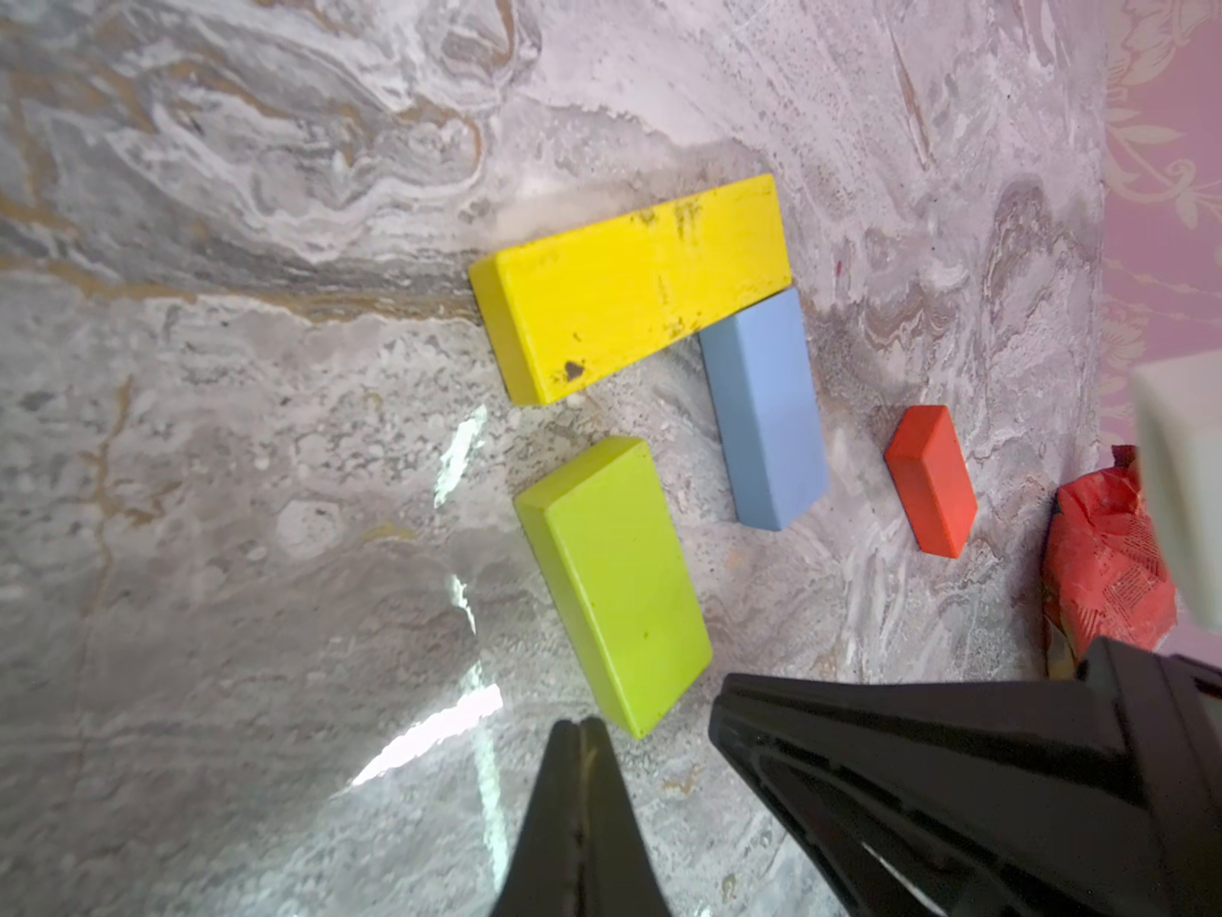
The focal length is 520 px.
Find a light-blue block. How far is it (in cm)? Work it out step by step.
Pixel: (755, 348)
Opposite edges: (747, 309), (792, 521)
Size in the image = √((792 − 747)² + (521 − 309)²) = 217 px
Actual size ≈ 5.9 cm
Depth = focal length × actual size / size in the image = 520 × 5.9 / 217 = 14.1 cm
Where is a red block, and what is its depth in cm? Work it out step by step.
Pixel: (923, 456)
Opposite edges: (908, 408), (956, 557)
Size in the image = √((956 − 908)² + (557 − 408)²) = 157 px
Actual size ≈ 6.6 cm
Depth = focal length × actual size / size in the image = 520 × 6.6 / 157 = 21.9 cm
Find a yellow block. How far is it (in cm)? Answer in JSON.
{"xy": [597, 294], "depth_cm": 10.7}
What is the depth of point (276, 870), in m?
0.09
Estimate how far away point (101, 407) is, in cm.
7.5
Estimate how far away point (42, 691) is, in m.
0.07
